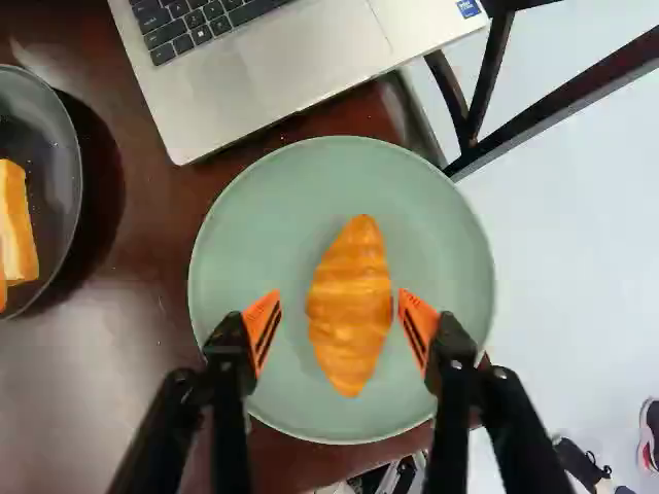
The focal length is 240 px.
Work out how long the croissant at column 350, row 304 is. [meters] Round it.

Roughly 0.14 m.

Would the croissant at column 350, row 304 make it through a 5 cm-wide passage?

Nope.

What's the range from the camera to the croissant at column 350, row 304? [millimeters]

Roughly 172 mm.

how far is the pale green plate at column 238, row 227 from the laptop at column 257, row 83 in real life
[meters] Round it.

Roughly 0.13 m.

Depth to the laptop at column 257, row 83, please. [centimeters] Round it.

Roughly 21 cm.

